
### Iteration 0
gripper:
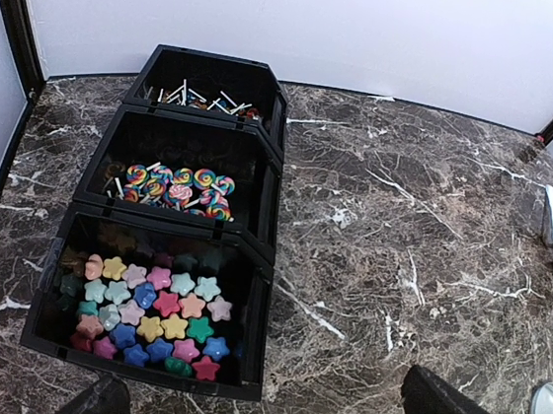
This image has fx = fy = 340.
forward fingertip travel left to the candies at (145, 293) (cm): 16.7
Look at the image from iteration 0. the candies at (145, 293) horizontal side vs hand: left

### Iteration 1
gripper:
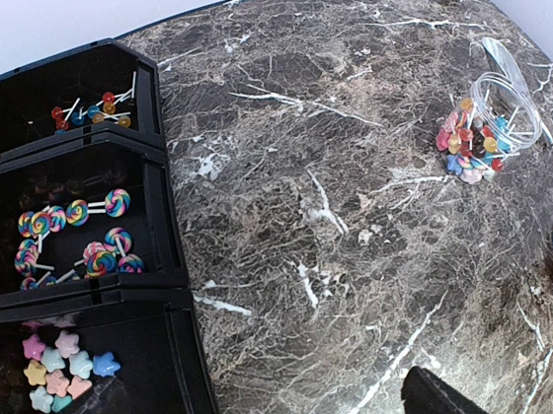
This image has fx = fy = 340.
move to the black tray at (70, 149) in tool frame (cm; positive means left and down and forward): [+14.9, -4.1, +16.9]

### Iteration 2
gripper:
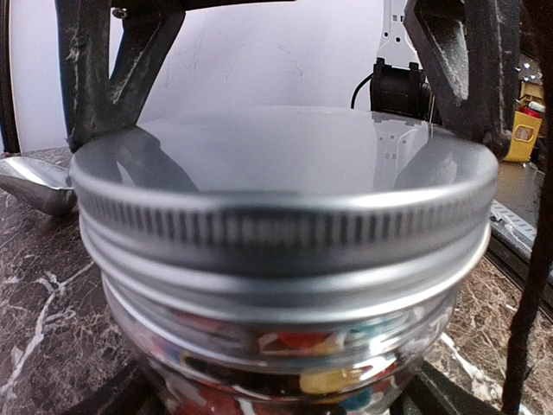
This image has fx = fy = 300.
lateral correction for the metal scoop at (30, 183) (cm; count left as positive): +21.1
